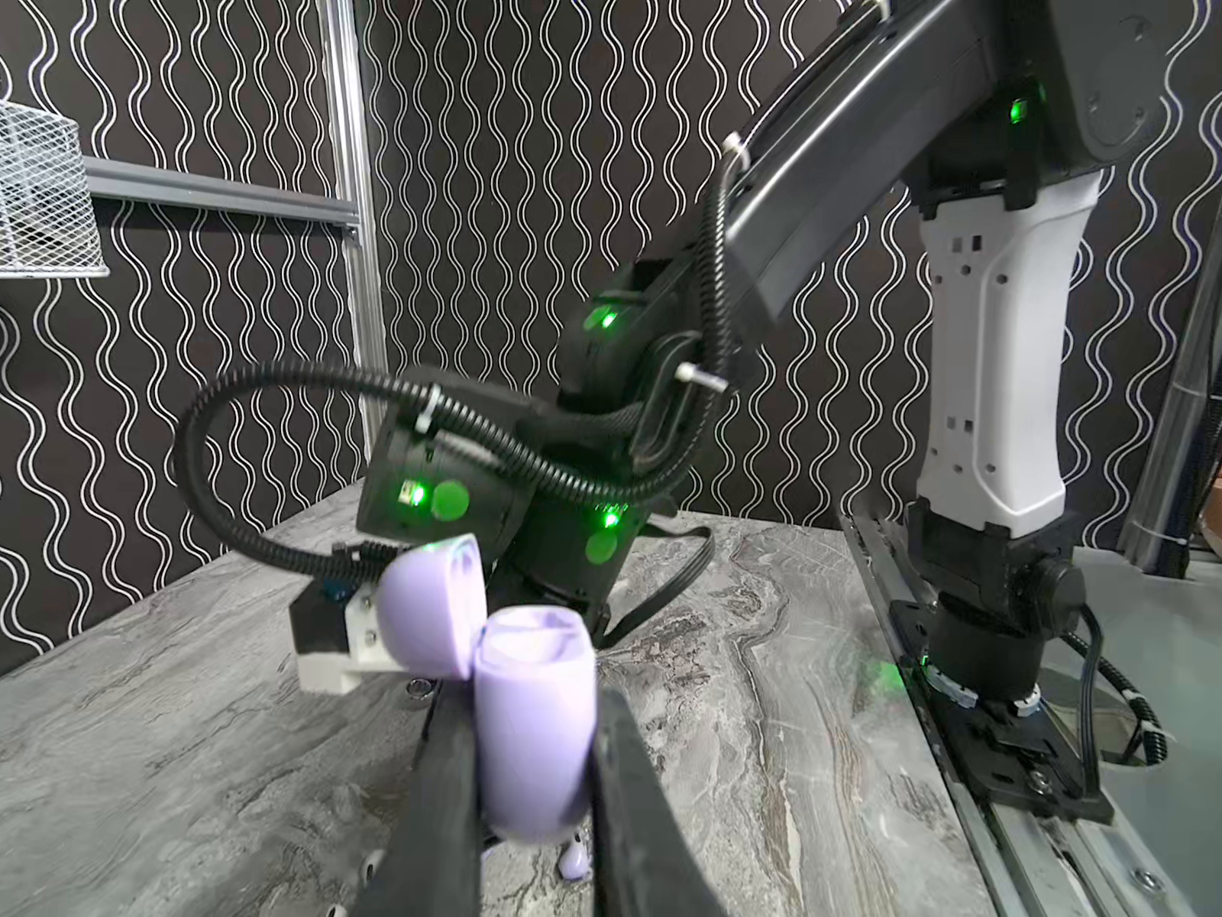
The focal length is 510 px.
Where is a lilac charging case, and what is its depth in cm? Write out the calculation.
Location: (533, 654)
Opposite edges: (476, 724), (596, 724)
Apparent size = 596 - 476 = 120 px
Physical size: about 1.7 cm
Distance from the camera = focal length * physical size / apparent size = 510 * 1.7 / 120 = 7.2 cm
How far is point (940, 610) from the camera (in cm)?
38.8
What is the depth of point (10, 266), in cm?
34.9
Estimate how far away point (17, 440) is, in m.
0.469
